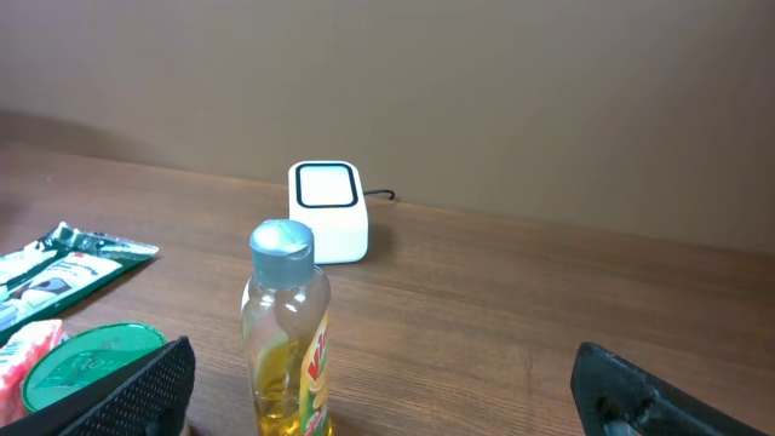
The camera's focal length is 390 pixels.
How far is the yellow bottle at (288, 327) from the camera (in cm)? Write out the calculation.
Real size: about 4.4 cm
Opposite edges: (241, 327), (326, 327)
Apparent size = 326 - 241 = 85 px
Distance from the camera = focal length * real size / apparent size = 390 * 4.4 / 85 = 20.2 cm
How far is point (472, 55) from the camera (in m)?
0.53
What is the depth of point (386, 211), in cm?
60.5
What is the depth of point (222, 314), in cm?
37.4
